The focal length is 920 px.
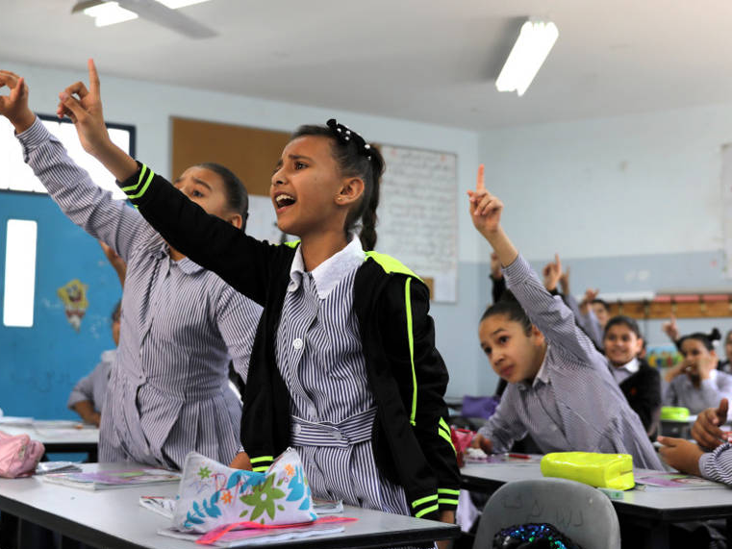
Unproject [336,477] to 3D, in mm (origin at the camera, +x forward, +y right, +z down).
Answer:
(1599, -51, 351)

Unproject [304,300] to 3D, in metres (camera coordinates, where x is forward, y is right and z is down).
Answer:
(1.70, -0.11, 0.05)

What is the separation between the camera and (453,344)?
774 cm

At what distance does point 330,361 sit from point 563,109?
19.4 feet

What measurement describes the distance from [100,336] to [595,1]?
12.7 feet

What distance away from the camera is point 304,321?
5.48 ft

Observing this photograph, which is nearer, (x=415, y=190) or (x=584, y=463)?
(x=584, y=463)

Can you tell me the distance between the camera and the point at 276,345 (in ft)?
5.55

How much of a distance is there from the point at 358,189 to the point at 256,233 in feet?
16.9

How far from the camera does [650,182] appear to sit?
7070mm

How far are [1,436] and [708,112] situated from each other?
6.13 metres

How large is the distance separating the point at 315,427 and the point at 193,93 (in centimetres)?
557

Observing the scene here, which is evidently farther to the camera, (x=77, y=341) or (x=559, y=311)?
(x=77, y=341)

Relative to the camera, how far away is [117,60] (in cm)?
615

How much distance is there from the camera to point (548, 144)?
7.56 metres

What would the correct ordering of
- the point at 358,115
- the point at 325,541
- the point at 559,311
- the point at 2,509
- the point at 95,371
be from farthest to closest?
the point at 358,115 > the point at 95,371 > the point at 559,311 > the point at 2,509 > the point at 325,541

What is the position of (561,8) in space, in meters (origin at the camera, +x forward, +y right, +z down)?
(5.02, 1.07, -1.46)

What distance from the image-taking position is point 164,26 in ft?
17.2

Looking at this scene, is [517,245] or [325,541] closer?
[325,541]

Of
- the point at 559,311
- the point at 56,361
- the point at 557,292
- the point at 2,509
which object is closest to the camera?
the point at 2,509

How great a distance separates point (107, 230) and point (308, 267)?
2.61ft

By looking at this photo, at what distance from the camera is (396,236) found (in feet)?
24.6

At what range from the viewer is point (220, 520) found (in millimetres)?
1260
